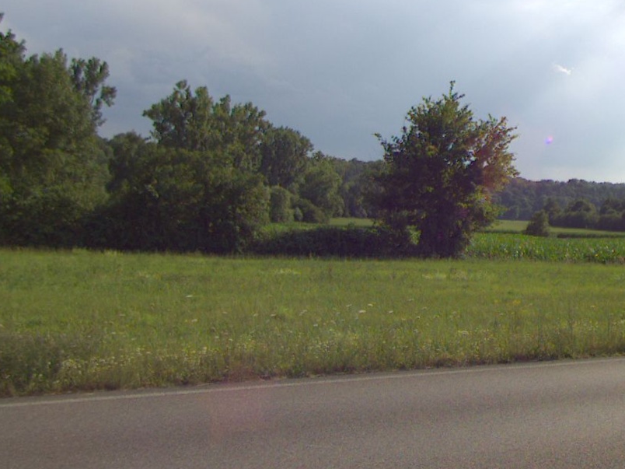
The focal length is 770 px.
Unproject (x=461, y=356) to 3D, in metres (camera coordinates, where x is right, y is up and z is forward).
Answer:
(1.96, -1.54, 9.84)

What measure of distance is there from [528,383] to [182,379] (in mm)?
3694

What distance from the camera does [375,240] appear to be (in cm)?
4121

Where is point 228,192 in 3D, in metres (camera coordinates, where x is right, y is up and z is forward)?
(-4.12, 2.03, 40.08)

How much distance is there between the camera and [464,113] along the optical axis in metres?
42.6

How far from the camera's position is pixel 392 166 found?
1632 inches

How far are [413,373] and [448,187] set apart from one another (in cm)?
3549

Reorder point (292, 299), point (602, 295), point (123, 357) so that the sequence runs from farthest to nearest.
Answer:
1. point (602, 295)
2. point (292, 299)
3. point (123, 357)

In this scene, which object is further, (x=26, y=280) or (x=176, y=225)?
(x=176, y=225)

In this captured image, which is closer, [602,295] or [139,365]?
[139,365]

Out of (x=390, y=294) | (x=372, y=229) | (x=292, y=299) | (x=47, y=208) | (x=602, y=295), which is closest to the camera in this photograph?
(x=292, y=299)

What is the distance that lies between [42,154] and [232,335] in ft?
106

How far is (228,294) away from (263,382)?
7.14 meters

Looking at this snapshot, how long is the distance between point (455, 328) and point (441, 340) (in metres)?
0.33

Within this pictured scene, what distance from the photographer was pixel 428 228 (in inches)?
1648

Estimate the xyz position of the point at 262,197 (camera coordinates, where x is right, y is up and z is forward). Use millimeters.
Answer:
(-2469, 1858, 40445)

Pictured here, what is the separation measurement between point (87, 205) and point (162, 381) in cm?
3282

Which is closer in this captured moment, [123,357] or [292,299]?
[123,357]

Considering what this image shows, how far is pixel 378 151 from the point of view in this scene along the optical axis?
43.4m

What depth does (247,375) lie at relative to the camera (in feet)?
27.5

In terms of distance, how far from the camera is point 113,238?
3834 centimetres

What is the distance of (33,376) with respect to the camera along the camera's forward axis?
7955mm

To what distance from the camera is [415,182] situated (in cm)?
4500
